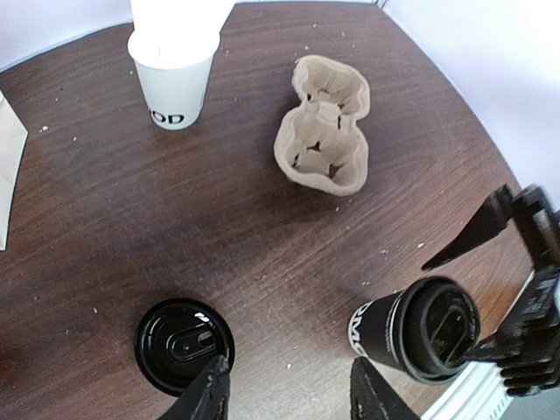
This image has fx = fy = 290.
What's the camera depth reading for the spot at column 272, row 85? 383 millimetres
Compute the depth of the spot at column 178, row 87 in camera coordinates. 248 millimetres
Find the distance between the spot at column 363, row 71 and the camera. 453 millimetres
